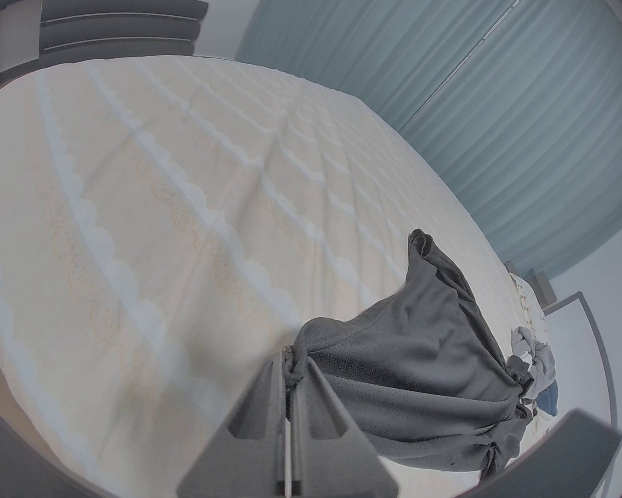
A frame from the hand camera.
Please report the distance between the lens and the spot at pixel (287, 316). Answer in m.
0.137m

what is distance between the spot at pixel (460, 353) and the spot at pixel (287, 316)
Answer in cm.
26.6cm

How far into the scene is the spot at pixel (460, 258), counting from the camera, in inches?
17.6in

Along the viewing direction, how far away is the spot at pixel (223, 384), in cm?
9.2cm

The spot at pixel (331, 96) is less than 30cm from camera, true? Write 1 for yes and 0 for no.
0

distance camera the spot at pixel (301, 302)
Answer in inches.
5.9in

